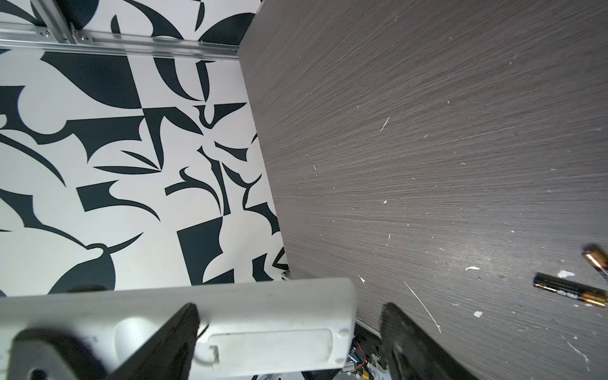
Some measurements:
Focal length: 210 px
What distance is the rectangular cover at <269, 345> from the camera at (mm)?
I'd say 103 mm.
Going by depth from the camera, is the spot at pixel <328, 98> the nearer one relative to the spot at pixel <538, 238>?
no
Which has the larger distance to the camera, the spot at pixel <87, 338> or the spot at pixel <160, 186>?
The spot at pixel <160, 186> is deeper.
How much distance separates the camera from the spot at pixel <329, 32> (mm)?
365 mm, roughly.
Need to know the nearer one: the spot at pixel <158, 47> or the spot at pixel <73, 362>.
the spot at pixel <73, 362>
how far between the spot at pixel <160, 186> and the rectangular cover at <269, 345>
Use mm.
That's roughly 610 mm.
